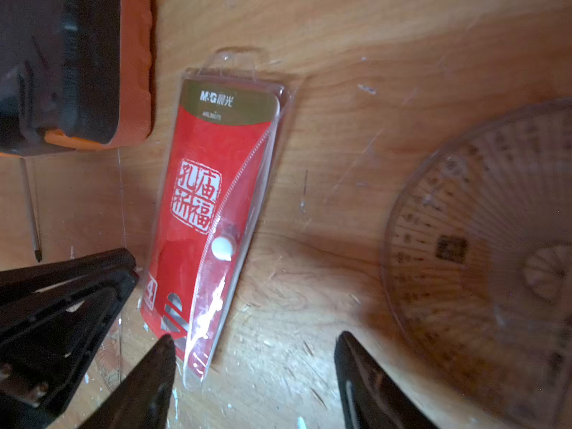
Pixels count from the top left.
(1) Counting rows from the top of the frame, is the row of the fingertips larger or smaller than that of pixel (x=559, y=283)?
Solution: larger
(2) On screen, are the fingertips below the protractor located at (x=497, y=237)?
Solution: yes
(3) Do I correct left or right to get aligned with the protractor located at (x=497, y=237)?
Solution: right
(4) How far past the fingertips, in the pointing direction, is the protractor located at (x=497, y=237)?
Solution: 0.6 centimeters
